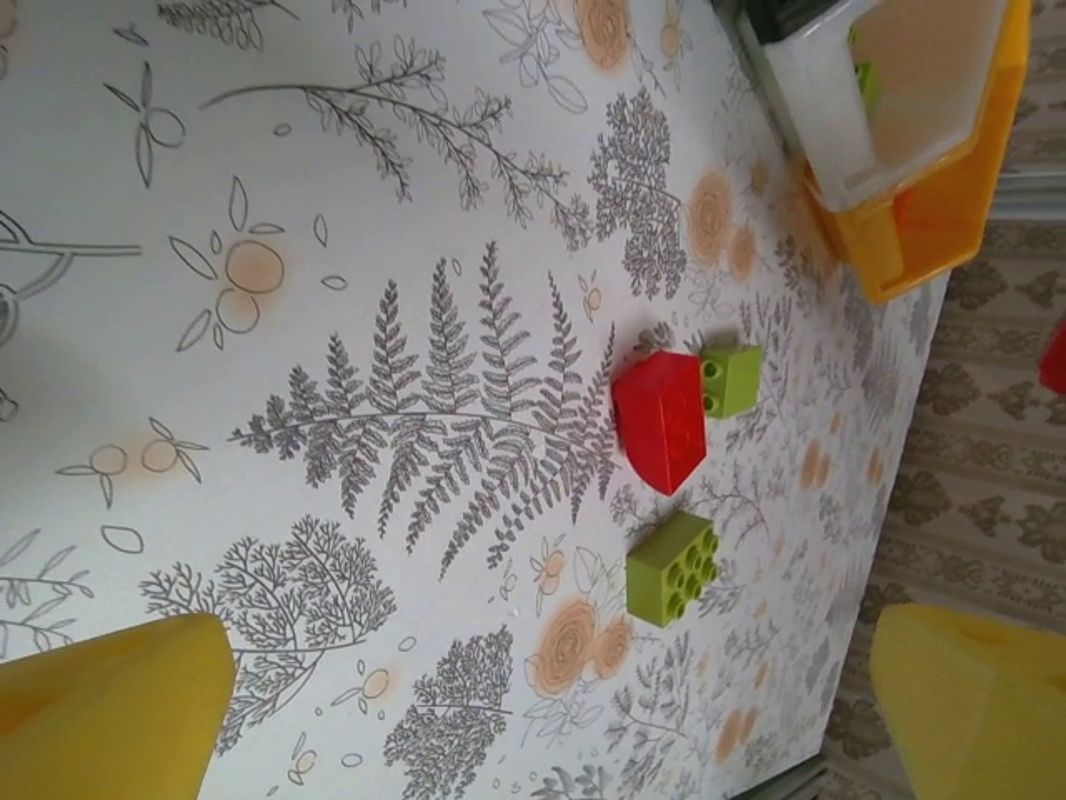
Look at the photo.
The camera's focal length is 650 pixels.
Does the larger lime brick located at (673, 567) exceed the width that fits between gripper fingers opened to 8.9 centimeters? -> No.
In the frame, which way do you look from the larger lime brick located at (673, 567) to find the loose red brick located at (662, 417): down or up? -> Up.
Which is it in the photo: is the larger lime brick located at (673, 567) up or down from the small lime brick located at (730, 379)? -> Down.
